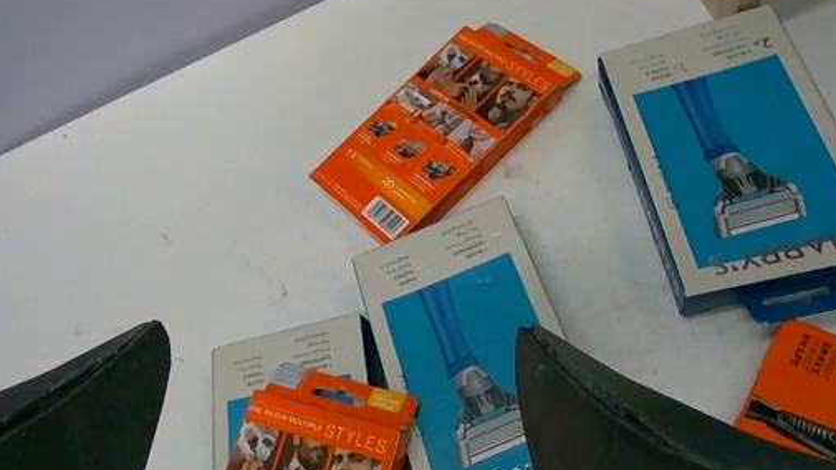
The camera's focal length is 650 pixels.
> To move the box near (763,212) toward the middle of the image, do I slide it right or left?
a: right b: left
b
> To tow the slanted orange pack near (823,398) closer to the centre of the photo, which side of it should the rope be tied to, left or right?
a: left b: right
a
